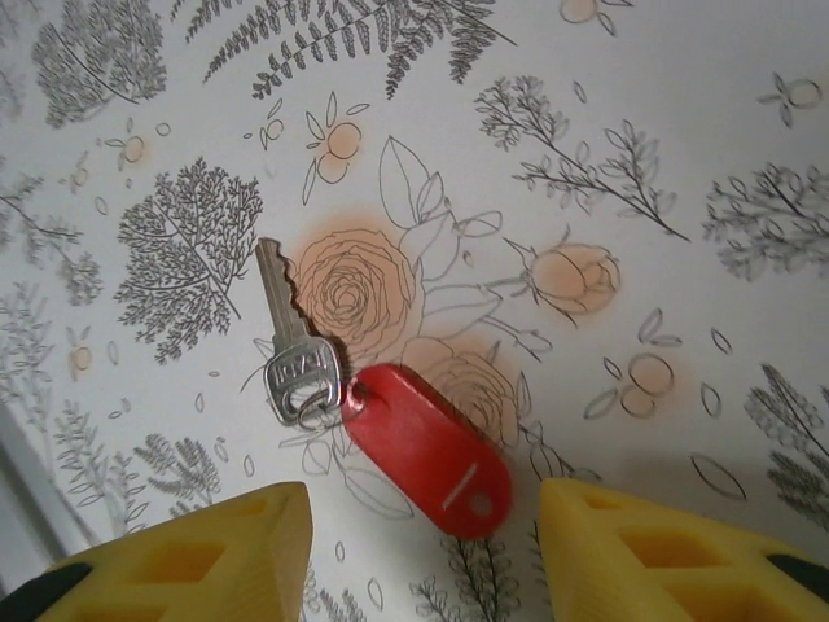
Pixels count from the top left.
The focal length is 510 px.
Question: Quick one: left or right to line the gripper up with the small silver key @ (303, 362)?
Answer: Left.

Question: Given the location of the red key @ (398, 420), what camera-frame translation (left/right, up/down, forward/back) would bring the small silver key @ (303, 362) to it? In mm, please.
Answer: Right: 25 mm, down: 13 mm, back: 11 mm.

